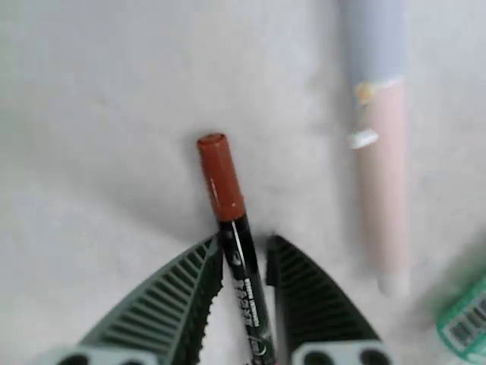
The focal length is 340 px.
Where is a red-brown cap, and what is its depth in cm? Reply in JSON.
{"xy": [221, 177], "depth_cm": 11.9}
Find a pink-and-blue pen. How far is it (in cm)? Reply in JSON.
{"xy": [380, 152], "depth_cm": 11.7}
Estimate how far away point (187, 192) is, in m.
0.127
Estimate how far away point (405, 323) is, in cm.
17.0
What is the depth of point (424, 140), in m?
0.120
